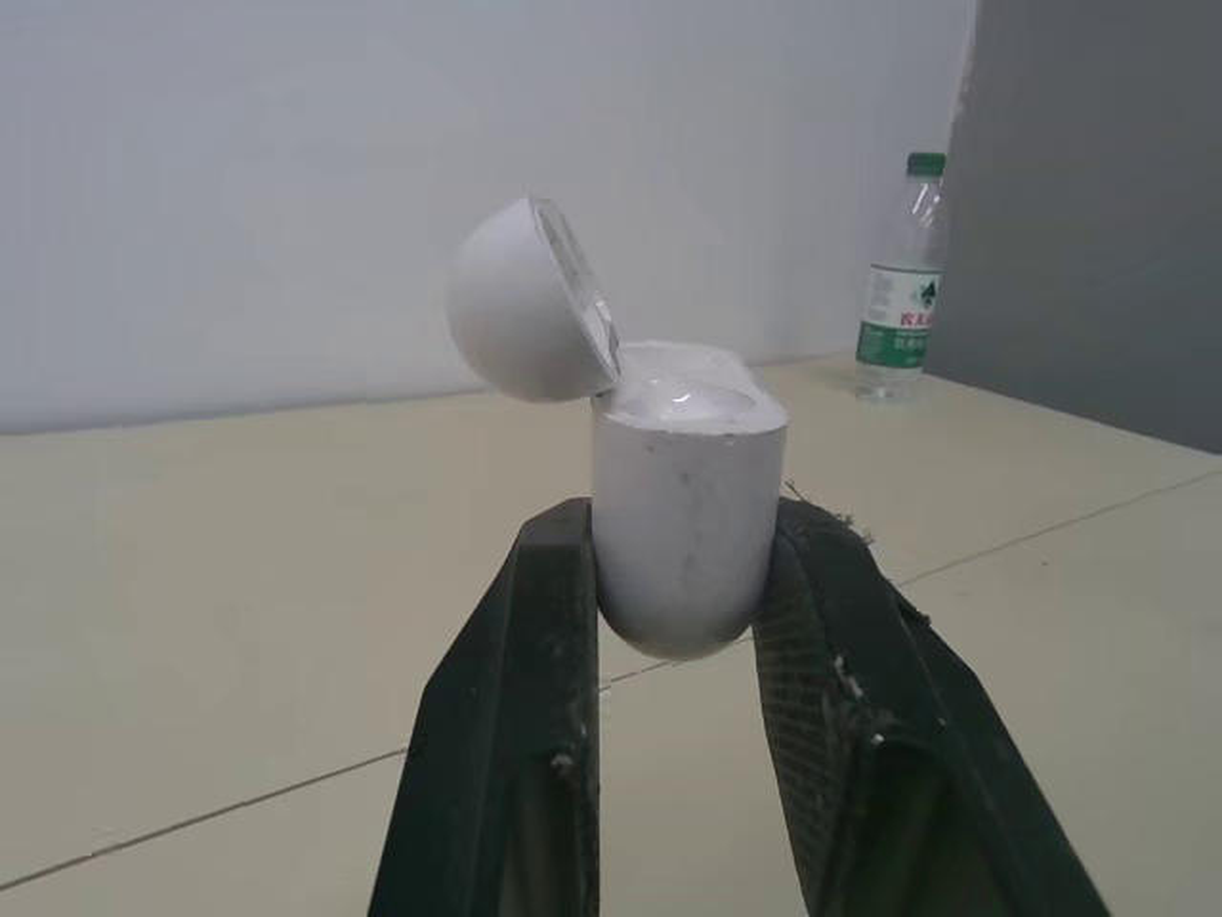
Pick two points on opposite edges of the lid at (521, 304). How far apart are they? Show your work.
True size ≈ 1.9 cm
Edge pixels: (484, 222), (565, 399)
Size in the image = √((565 - 484)² + (399 - 222)²) = 195 px
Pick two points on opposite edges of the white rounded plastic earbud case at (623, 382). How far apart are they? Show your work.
True size ≈ 4.9 cm
Edge pixels: (524, 200), (751, 618)
Size in the image = √((751 - 524)² + (618 - 200)²) = 476 px
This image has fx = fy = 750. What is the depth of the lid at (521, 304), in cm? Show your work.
Distance from the camera = focal length · true size / size in the image = 750 · 1.9 / 195 = 7.3 cm
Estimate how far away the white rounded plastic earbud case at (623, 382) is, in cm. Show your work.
Distance from the camera = focal length · true size / size in the image = 750 · 4.9 / 476 = 7.7 cm
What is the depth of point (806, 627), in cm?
6.9
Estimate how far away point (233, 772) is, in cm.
24.3
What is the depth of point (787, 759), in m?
0.073
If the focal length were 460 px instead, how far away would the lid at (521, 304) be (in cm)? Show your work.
Distance from the camera = focal length · true size / size in the image = 460 · 1.9 / 195 = 4.5 cm
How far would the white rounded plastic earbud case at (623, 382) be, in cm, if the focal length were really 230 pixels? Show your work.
Distance from the camera = focal length · true size / size in the image = 230 · 4.9 / 476 = 2.4 cm
